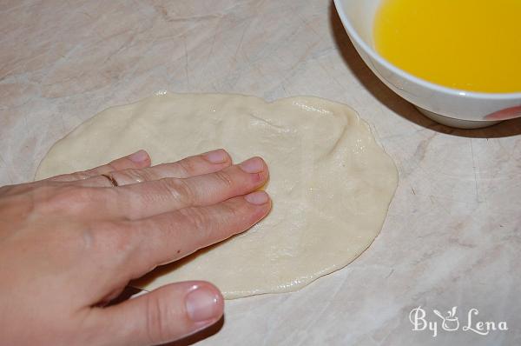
[request] Estimate depth: the raw dough near <299, 185>.
[reply] 42.0 cm
